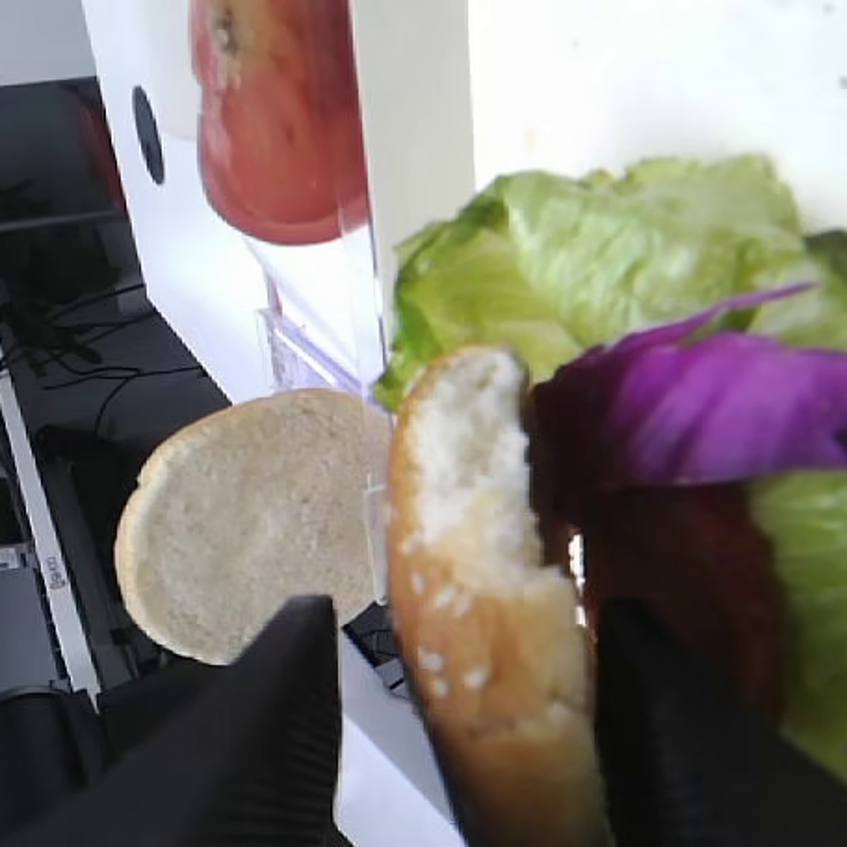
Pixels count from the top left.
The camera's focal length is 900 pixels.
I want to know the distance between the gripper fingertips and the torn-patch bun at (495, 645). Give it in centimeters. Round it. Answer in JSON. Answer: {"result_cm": 4}
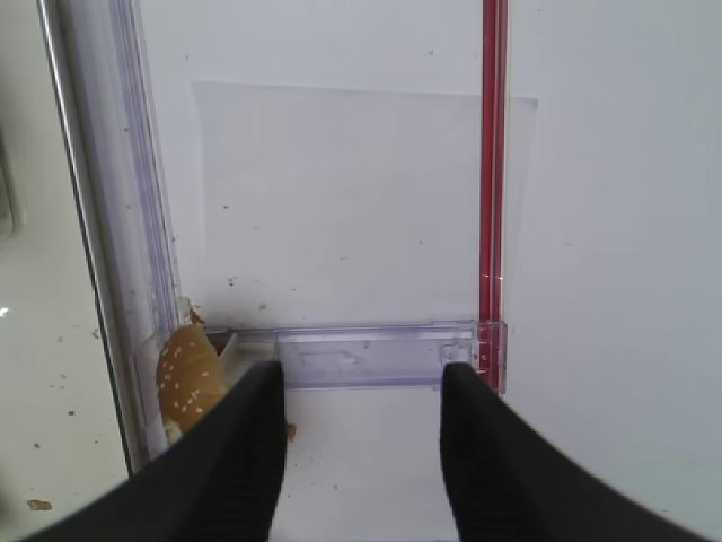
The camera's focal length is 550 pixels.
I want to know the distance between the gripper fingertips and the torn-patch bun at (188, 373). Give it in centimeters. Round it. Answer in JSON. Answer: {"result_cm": 12}
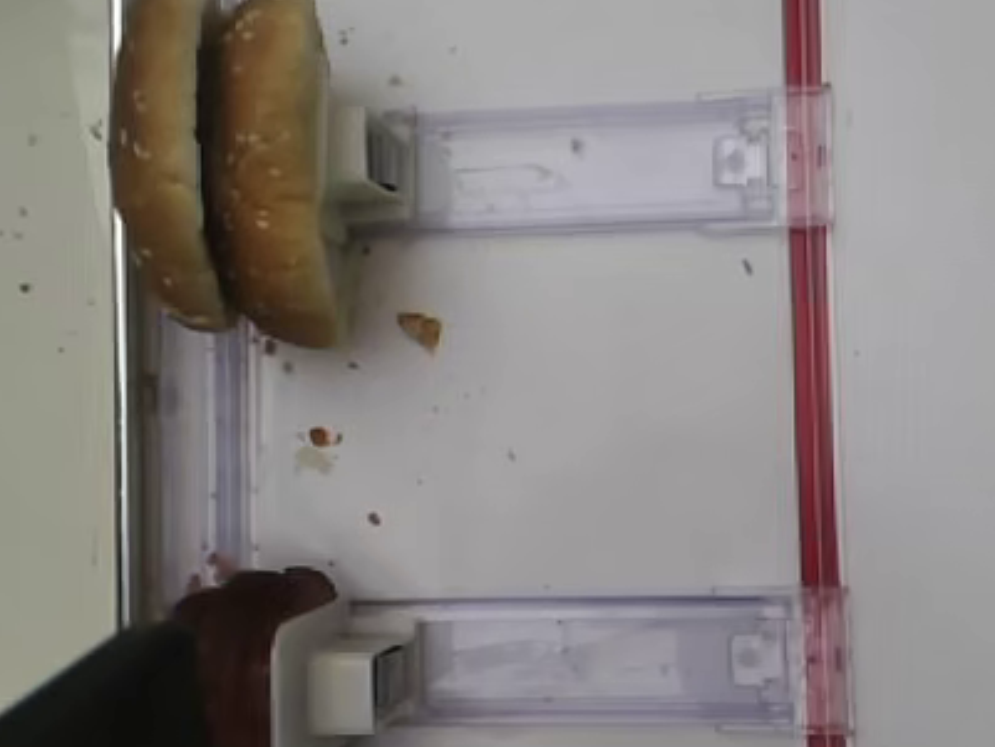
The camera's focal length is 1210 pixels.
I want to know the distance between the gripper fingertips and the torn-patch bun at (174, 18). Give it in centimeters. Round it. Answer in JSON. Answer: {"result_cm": 20}
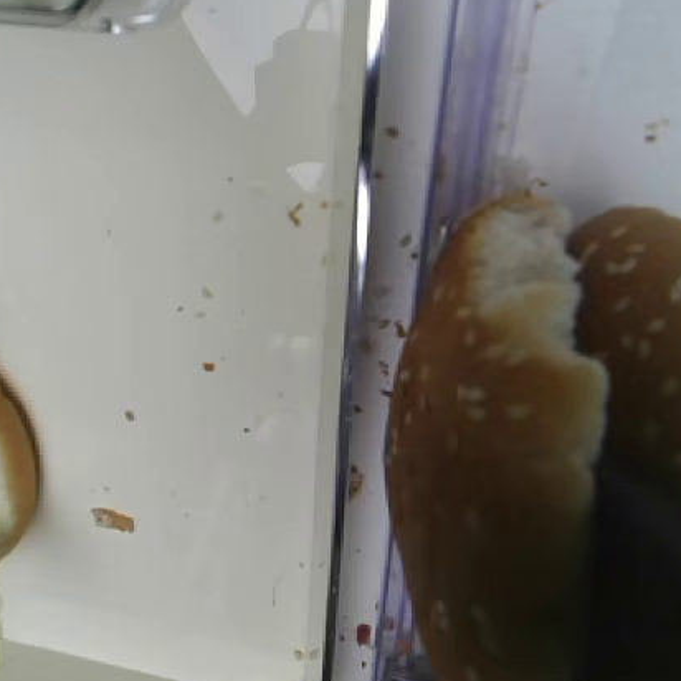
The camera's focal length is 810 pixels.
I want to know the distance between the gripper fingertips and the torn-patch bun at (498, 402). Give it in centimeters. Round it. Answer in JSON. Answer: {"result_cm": 4}
